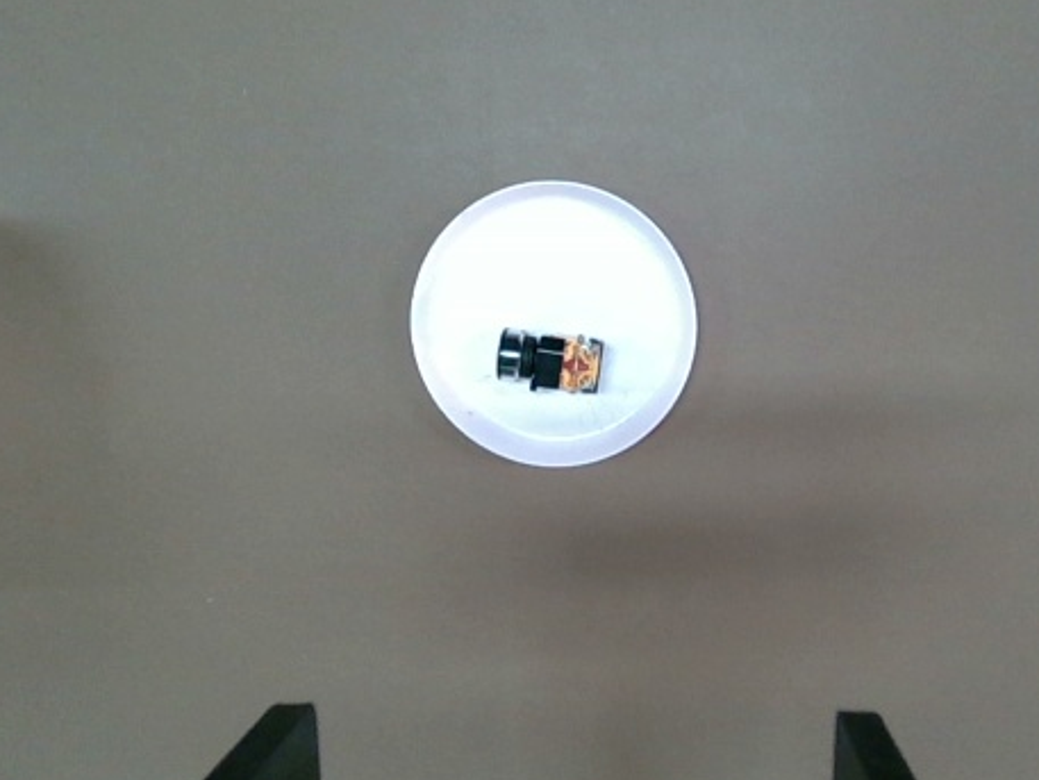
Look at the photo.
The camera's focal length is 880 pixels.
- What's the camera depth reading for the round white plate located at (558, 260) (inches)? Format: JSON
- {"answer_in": 22.8}
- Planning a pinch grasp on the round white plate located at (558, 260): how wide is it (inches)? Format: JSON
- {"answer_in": 7.3}
